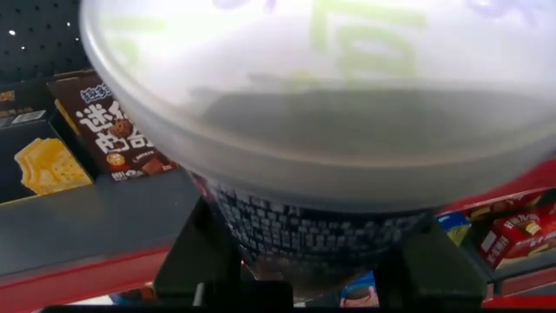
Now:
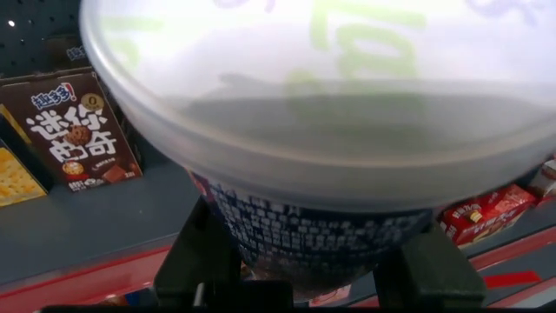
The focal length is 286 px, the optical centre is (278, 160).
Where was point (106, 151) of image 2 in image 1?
[145, 144]
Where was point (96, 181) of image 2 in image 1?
[136, 172]
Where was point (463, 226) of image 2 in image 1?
[517, 238]
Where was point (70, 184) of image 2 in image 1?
[113, 174]
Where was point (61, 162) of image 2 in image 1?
[105, 153]
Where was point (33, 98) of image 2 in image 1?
[82, 92]
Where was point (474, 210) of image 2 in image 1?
[531, 221]
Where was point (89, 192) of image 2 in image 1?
[129, 182]
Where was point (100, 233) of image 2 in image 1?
[138, 222]
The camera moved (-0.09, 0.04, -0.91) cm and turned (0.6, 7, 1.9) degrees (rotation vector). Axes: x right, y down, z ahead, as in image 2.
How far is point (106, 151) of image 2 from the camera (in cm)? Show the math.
In image 1: (145, 144)
Lens distortion: small
Without the rotation = (145, 144) rotated by (-0.6, -7, -1.9) degrees = (99, 151)
Disparity in x = 99 − 106 = -7 px, too small to triangulate
Estimated depth ≈ 33.9 cm
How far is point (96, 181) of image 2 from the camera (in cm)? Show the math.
In image 1: (136, 172)
Lens distortion: small
Without the rotation = (136, 172) rotated by (-0.6, -7, -1.9) degrees = (90, 182)
Disparity in x = 90 − 96 = -6 px, too small to triangulate
Estimated depth ≈ 36.1 cm
